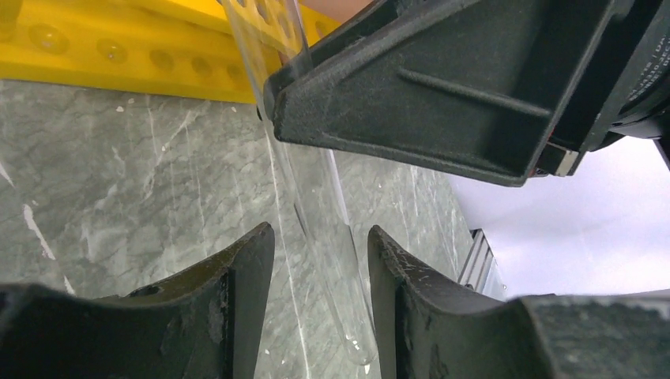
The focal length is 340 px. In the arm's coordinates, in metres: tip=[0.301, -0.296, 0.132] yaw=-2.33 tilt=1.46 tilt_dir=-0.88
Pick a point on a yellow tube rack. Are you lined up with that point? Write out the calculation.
Yellow tube rack: at (147, 46)
Spot straight below the gripper: (320, 231)
Offset right in the picture ≈ -0.071 m
Offset up in the picture ≈ 0.142 m
Picture right, in the arm's axes = (cos(yaw), sin(yaw)) = (cos(-2.33), sin(-2.33)) = (-0.688, -0.725)
Picture up, in the arm's axes = (-sin(yaw), cos(yaw)) = (0.725, -0.688)
Move = offset right × picture right + offset up × picture up = -0.071 × (-0.688, -0.725) + 0.142 × (0.725, -0.688) = (0.152, -0.046) m
New position = tip + move = (0.301, -0.296) + (0.152, -0.046) = (0.453, -0.342) m
Length of the move = √(0.152² + (-0.046)²) = 0.159 m
Lined up (within 0.02 m)? 0.159 ≥ 0.02, so no
